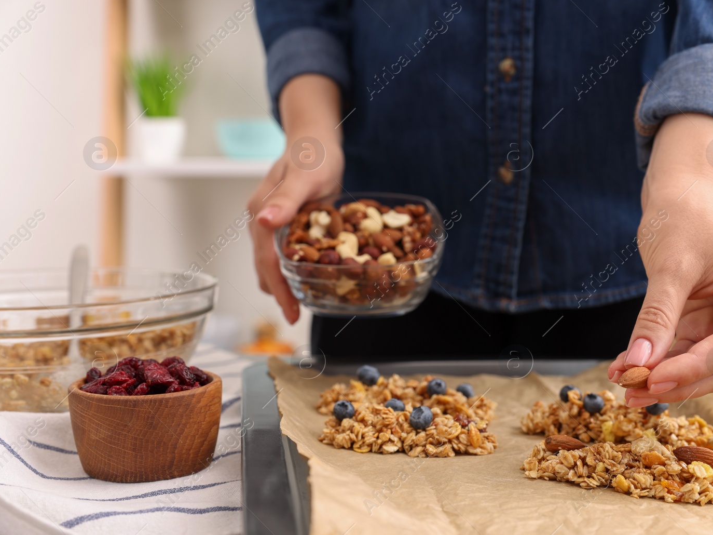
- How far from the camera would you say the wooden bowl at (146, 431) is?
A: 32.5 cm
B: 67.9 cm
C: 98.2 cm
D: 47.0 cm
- B
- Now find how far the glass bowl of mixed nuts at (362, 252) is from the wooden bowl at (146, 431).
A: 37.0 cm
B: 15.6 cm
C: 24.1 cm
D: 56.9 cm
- C
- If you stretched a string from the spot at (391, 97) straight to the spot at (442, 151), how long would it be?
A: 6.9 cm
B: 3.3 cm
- A
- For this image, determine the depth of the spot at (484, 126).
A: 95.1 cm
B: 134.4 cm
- A
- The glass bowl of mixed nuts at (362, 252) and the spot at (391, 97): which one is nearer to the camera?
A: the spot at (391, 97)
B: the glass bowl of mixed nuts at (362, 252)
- B
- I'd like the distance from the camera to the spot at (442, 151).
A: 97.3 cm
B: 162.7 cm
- A
